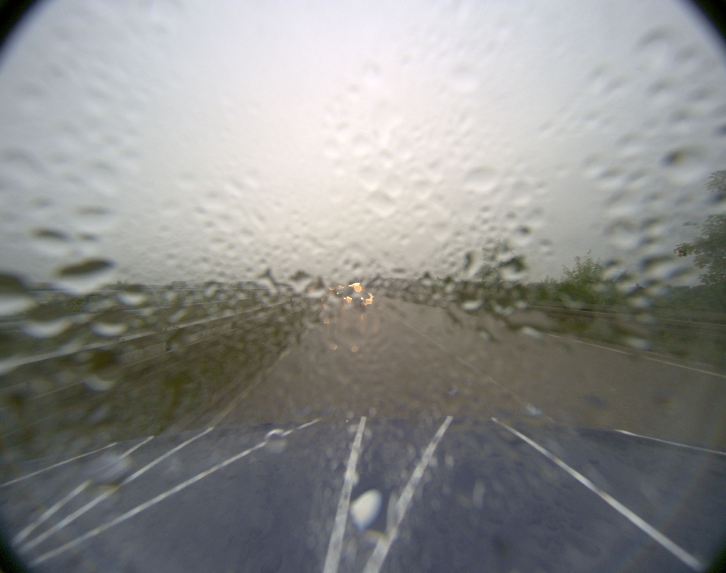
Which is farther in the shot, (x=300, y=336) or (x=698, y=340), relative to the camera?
(x=300, y=336)

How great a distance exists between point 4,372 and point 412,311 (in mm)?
15169

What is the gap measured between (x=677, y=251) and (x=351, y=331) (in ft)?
31.0

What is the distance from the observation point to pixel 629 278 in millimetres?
12482

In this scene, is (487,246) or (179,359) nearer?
(179,359)

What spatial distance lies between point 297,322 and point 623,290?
51.8 ft

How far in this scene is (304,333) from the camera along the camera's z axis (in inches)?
367

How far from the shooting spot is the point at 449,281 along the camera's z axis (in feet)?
99.7

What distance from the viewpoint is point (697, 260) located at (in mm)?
7803

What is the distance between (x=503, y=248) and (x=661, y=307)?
11.4m

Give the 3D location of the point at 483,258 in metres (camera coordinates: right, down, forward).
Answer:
(9.54, -2.51, 20.40)

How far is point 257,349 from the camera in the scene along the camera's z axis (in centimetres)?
574

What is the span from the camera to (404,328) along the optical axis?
390 inches

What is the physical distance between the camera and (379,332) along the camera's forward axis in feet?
30.4

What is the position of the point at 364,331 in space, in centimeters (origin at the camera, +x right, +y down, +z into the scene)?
(-1, 156, 941)

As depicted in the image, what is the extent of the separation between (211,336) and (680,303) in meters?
13.9

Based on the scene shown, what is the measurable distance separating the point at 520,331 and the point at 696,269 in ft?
17.9

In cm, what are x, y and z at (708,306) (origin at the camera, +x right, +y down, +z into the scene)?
(1011, 51, 748)

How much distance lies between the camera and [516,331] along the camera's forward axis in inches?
347

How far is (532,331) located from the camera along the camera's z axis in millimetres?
8771

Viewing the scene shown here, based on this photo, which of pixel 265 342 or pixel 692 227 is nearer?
pixel 265 342

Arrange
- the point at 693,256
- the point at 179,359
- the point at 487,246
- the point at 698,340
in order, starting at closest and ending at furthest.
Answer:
the point at 179,359 → the point at 698,340 → the point at 693,256 → the point at 487,246

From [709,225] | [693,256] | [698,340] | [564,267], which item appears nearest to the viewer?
[698,340]
